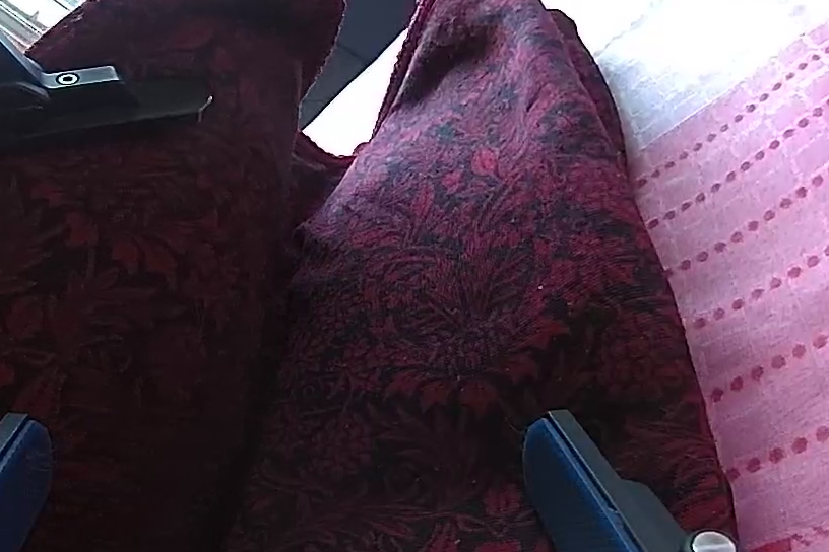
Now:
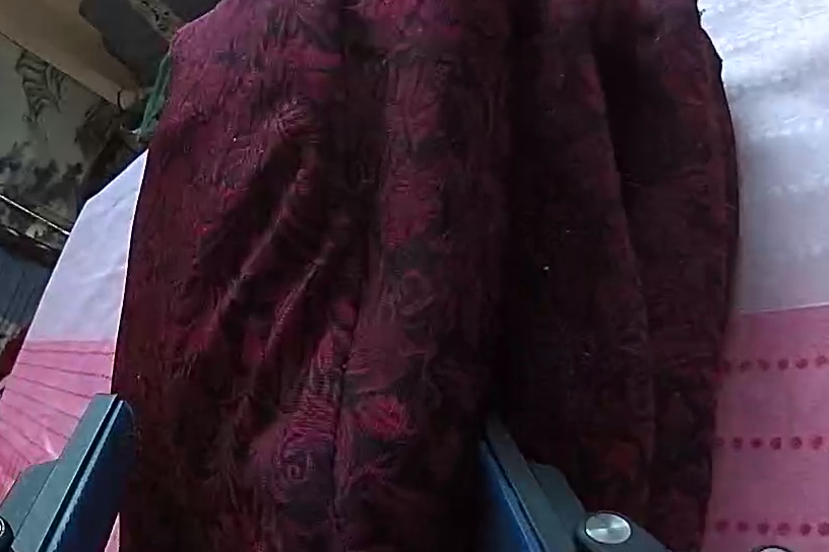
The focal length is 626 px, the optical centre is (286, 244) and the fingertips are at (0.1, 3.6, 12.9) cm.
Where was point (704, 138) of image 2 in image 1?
[559, 69]
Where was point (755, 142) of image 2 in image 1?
[620, 65]
